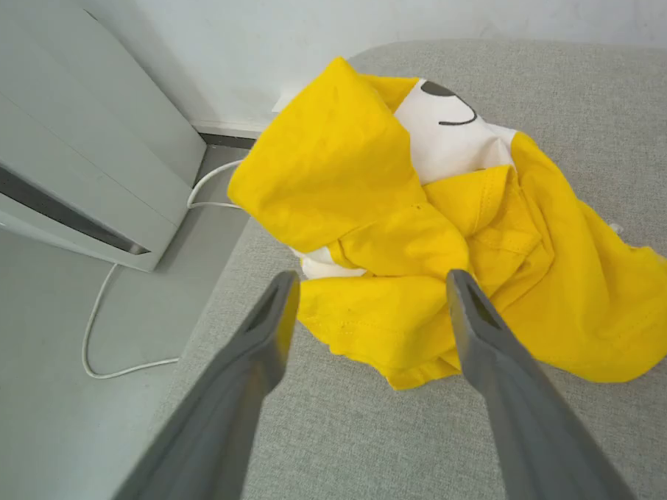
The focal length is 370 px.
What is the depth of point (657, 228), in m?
0.21
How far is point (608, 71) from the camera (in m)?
0.30
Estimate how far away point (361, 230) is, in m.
0.17
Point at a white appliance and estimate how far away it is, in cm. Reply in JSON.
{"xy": [29, 142], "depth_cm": 49.8}
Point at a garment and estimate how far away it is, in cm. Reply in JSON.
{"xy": [330, 156], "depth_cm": 17.0}
